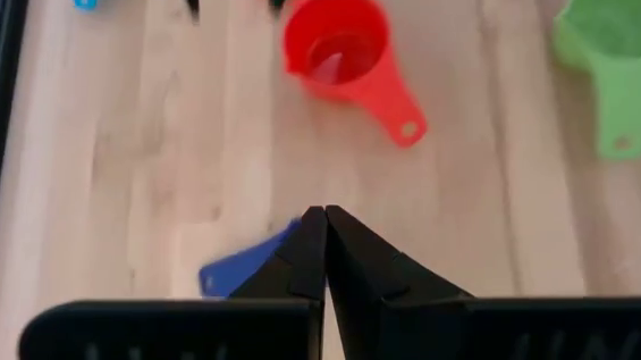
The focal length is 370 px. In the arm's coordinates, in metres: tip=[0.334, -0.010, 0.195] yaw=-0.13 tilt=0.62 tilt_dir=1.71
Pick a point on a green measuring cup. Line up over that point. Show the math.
Green measuring cup: at (606, 21)
Where the gripper would land: (355, 242)
Error right in the image ≈ 0.203 m
Error up in the image ≈ 0.168 m
Image right, in the arm's axes = (cos(yaw), sin(yaw)) = (cos(-0.13), sin(-0.13)) = (0.992, -0.130)
Image up, in the arm's axes = (-sin(yaw), cos(yaw)) = (0.130, 0.992)
Move = error right * image right + error up * image up = 0.203 * (0.992, -0.130) + 0.168 * (0.130, 0.992) = (0.223, 0.140) m
Target = tip + move = (0.334, -0.010) + (0.223, 0.140) = (0.557, 0.130) m
Length of the move = sqrt(0.223^2 + 0.140^2) = 0.263 m
Already lined up (within 0.02 m)? 0.263 >= 0.02, so no
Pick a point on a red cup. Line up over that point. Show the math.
Red cup: at (339, 52)
Where the gripper would land: (355, 242)
Error right in the image ≈ -0.008 m
Error up in the image ≈ 0.168 m
Image right, in the arm's axes = (cos(yaw), sin(yaw)) = (cos(-0.13), sin(-0.13)) = (0.992, -0.130)
Image up, in the arm's axes = (-sin(yaw), cos(yaw)) = (0.130, 0.992)
Move = error right * image right + error up * image up = -0.008 * (0.992, -0.130) + 0.168 * (0.130, 0.992) = (0.014, 0.168) m
Target = tip + move = (0.334, -0.010) + (0.014, 0.168) = (0.348, 0.158) m
Length of the move = sqrt(0.014^2 + 0.168^2) = 0.169 m
Already lined up (within 0.02 m)? 0.169 >= 0.02, so no
